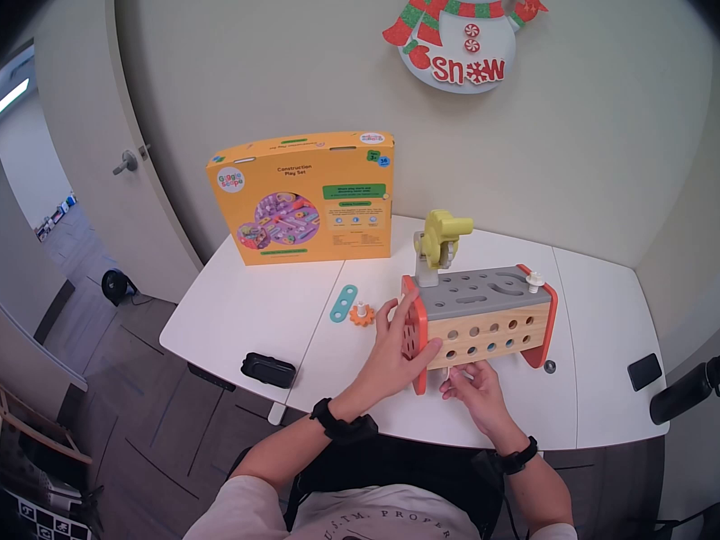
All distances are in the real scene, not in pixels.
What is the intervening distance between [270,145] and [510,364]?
67.5 cm

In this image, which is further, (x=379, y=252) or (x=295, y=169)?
(x=379, y=252)

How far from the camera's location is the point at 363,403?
0.348 metres

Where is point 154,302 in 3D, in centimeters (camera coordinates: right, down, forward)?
(-144.2, 21.8, 154.4)

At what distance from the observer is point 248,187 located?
54.8 centimetres

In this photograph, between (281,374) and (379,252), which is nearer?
(281,374)

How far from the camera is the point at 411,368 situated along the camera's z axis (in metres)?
0.360

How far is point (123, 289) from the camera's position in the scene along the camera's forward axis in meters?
1.507

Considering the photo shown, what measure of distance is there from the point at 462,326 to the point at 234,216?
543 mm

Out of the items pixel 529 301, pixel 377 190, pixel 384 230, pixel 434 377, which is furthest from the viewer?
pixel 384 230

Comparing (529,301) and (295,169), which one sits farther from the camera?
(295,169)

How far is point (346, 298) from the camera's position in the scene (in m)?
0.631

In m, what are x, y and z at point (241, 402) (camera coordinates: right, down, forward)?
(-0.565, 0.619, 1.117)

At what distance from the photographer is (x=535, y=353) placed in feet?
1.482

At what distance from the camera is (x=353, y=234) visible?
25.75 inches

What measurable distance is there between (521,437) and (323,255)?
0.593 metres

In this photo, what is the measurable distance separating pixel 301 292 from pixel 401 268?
9.91 inches

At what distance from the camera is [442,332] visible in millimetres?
379

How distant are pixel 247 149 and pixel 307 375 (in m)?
0.482

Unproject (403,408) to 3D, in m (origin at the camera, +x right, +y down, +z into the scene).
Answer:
(0.077, 0.249, 0.453)

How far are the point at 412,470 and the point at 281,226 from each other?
0.631m

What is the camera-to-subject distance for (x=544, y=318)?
0.387 m

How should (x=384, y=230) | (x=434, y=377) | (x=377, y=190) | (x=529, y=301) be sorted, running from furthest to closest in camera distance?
(x=384, y=230), (x=377, y=190), (x=434, y=377), (x=529, y=301)
